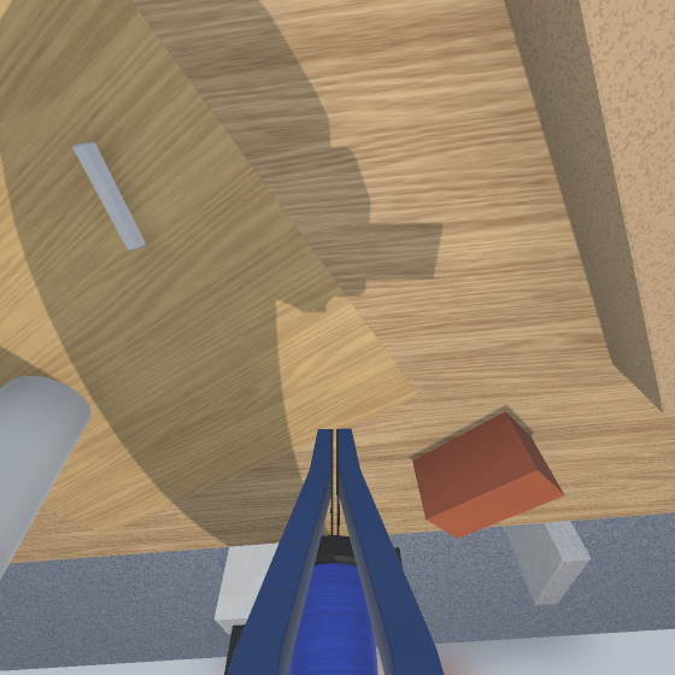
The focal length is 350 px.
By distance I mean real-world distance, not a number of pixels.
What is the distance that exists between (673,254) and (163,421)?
268 mm

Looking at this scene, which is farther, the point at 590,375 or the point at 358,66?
the point at 590,375

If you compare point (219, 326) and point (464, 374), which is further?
point (464, 374)

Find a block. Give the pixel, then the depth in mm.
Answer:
(483, 477), 214 mm

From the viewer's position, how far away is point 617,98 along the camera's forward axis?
0.096 m

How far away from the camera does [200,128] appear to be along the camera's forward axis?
13.2 centimetres

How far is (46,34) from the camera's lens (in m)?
0.115

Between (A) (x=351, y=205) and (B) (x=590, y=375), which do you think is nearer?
(A) (x=351, y=205)

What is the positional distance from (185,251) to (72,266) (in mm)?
54

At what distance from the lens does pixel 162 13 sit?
0.372ft

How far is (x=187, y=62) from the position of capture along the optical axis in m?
0.121

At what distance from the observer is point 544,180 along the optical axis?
0.480 ft

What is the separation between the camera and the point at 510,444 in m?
0.215

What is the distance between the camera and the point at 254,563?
6.000 ft

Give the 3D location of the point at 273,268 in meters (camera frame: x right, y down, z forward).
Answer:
(-0.031, -0.033, 0.166)

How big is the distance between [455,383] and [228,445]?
158mm

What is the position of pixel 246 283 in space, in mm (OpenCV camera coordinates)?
(-44, -26, 171)

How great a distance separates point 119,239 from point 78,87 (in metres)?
0.056
